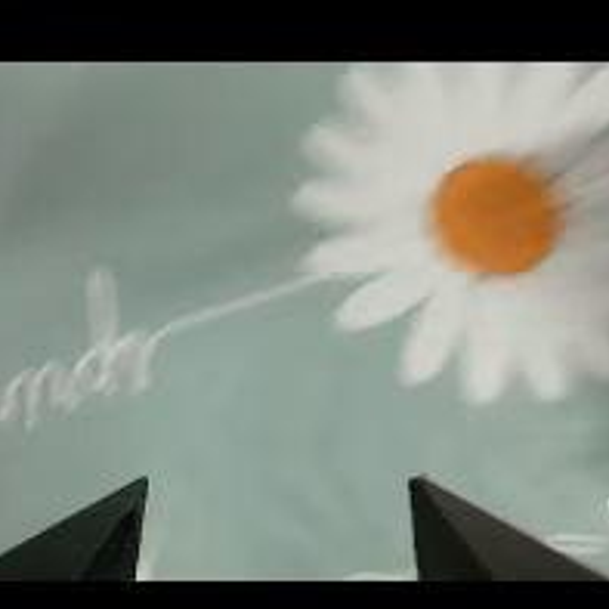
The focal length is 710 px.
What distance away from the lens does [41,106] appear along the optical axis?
24.7 centimetres

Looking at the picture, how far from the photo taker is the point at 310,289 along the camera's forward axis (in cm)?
24.7

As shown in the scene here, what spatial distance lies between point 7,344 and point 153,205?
8.1 centimetres

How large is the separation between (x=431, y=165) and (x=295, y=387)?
89 mm

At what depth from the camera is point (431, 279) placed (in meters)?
0.242

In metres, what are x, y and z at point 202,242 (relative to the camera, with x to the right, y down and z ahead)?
(-0.036, -0.022, 0.249)

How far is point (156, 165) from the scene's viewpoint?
0.246 metres

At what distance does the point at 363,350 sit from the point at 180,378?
69 millimetres

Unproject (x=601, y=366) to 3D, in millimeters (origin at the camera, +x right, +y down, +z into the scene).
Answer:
(99, 21, 241)

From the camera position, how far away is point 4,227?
0.844ft

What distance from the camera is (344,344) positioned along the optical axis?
25.0cm

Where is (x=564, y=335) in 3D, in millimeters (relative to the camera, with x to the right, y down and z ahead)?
(86, 11, 241)

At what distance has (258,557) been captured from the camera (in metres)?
0.275

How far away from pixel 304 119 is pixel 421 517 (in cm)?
13.2

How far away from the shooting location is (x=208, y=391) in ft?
0.856

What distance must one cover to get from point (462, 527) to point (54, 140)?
0.187 meters

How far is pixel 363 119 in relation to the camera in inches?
9.25

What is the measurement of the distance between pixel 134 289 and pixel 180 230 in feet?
0.092
